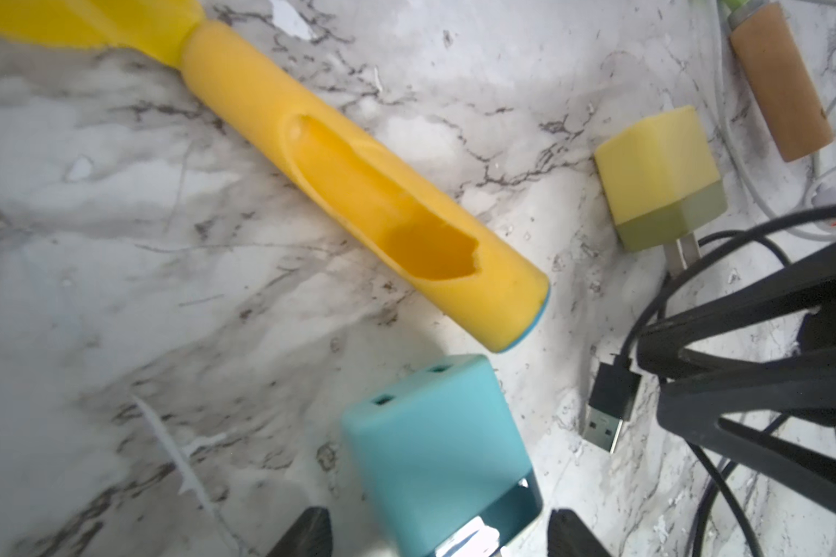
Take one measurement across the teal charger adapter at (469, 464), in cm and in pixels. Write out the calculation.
Physical span ~ 4.1 cm
Edges: (377, 513), (521, 438)
Span in pixels = sqrt((521 - 377)**2 + (513 - 438)**2) = 162 px
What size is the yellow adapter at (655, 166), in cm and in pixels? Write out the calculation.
Physical span ~ 4.5 cm
Edges: (640, 121), (680, 238)
Span in pixels = sqrt((680 - 640)**2 + (238 - 121)**2) = 124 px
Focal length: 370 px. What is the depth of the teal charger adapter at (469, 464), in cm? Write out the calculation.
Distance from the camera = focal length * physical span / span in pixels = 370 * 4.1 / 162 = 9.4 cm
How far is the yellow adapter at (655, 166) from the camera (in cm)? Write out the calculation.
Distance from the camera = focal length * physical span / span in pixels = 370 * 4.5 / 124 = 13.4 cm
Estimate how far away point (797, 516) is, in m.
0.213
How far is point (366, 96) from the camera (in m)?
0.116
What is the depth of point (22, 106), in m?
0.081
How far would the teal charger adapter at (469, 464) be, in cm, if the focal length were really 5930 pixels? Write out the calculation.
Distance from the camera = focal length * physical span / span in pixels = 5930 * 4.1 / 162 = 150.1 cm
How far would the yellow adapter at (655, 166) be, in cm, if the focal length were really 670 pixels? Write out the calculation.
Distance from the camera = focal length * physical span / span in pixels = 670 * 4.5 / 124 = 24.3 cm
